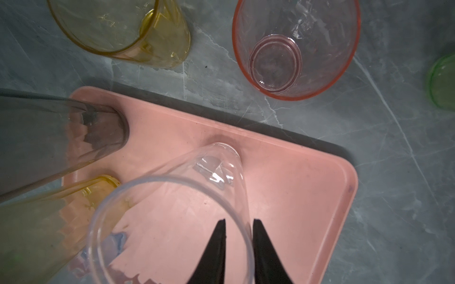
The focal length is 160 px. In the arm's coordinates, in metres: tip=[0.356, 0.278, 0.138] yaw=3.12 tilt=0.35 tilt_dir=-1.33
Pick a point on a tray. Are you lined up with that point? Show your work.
Tray: at (302, 184)
Where the gripper would land: (243, 165)
Error right in the image ≈ 0.077 m
Error up in the image ≈ -0.022 m
Image right, in the arm's axes = (cos(yaw), sin(yaw)) = (cos(3.12), sin(3.12)) = (-1.000, 0.022)
Image up, in the arm's axes = (-sin(yaw), cos(yaw)) = (-0.022, -1.000)
Move = error right · image right + error up · image up = 0.077 · (-1.000, 0.022) + (-0.022) · (-0.022, -1.000) = (-0.077, 0.024) m
Goal = tip + move = (0.356, 0.278) + (-0.077, 0.024) = (0.279, 0.302) m
Length of the move = √((-0.077)² + 0.024²) = 0.081 m
Lined up (within 0.02 m)? 0.081 ≥ 0.02, so no
